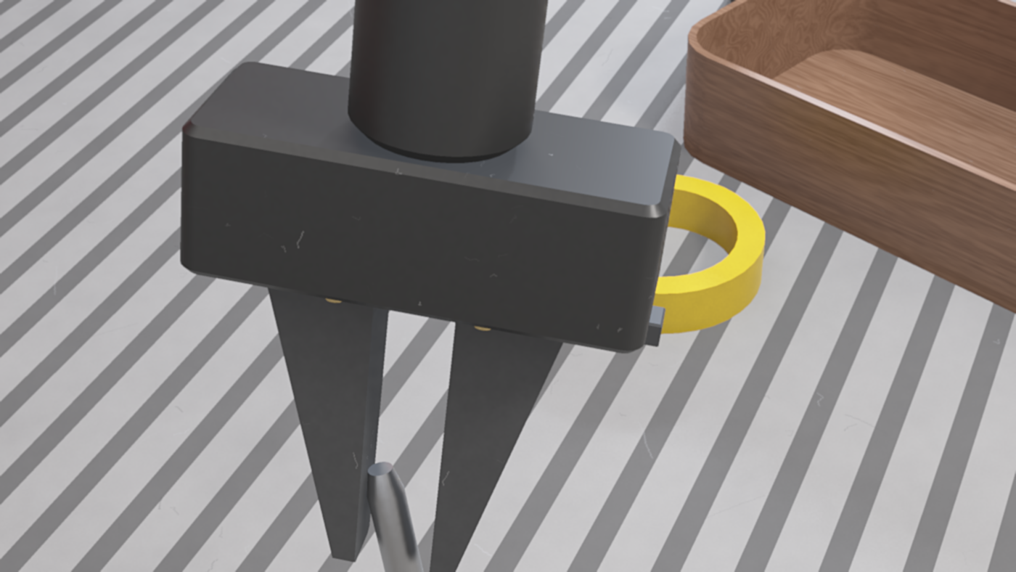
Input: If I'm looking through this camera, how far away is the point at (149, 384)? Tell me briefly.
Output: It's roughly 77.0 centimeters from the lens.
Input: What distance separates the point at (238, 179) from the camera? Tell me briefly.
Output: It's about 35.9 centimeters away.
Input: Estimate how far from the lens the point at (716, 272) is. Tell me briefly.
Output: Its depth is about 78.8 centimeters.
Input: Check whether the distance from the camera to the point at (771, 344) exceeds 36 centimeters.
Output: yes
Input: Please tell me the depth of the point at (896, 231) as seen from the camera. Tell me briefly.
Output: I'd say 82.8 centimeters.
Input: How far away does the point at (724, 109) sit from the point where this was shot? Tell me briefly.
Output: It's 87.8 centimeters away.
Input: Is the point at (732, 48) nearer than 70 centimeters to the camera or not?
Output: no
